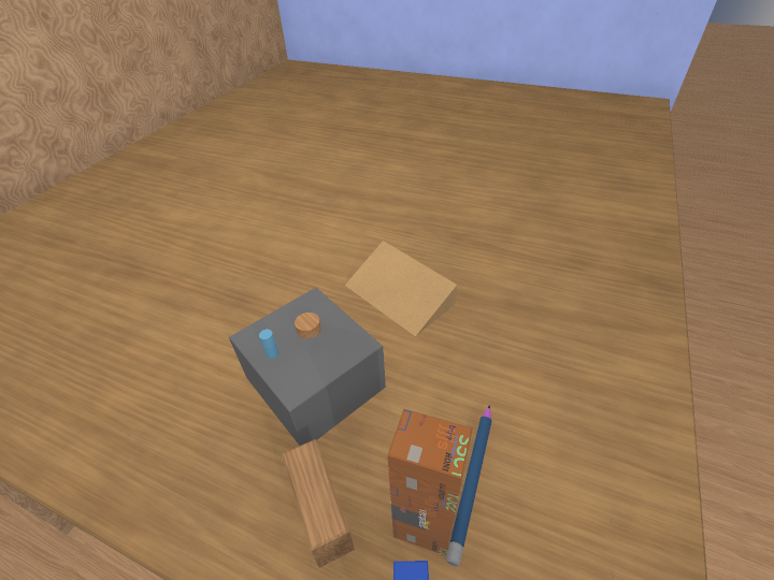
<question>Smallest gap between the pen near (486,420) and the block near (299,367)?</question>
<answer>3 inches.</answer>
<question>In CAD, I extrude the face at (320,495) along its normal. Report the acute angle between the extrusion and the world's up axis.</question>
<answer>0°.</answer>
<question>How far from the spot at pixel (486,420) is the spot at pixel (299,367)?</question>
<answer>6 inches.</answer>
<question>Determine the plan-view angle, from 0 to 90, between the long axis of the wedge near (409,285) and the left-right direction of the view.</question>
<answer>45°.</answer>
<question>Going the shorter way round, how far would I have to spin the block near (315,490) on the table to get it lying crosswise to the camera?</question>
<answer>65°.</answer>
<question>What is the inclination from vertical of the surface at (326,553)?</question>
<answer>0°.</answer>
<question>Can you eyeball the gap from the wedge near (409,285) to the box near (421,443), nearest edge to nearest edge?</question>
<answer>6 inches.</answer>
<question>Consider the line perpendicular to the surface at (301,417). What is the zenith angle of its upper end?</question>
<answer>90°.</answer>
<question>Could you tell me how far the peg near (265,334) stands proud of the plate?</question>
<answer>1 inch.</answer>
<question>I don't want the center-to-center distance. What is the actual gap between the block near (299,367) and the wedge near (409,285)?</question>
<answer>2 inches.</answer>
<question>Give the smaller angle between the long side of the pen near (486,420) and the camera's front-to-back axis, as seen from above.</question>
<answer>23°.</answer>
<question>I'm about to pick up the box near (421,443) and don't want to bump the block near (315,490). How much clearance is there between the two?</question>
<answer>1 inch.</answer>
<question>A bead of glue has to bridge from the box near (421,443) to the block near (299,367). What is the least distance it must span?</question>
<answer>3 inches.</answer>
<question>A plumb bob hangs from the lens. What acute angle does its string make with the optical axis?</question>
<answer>46°.</answer>
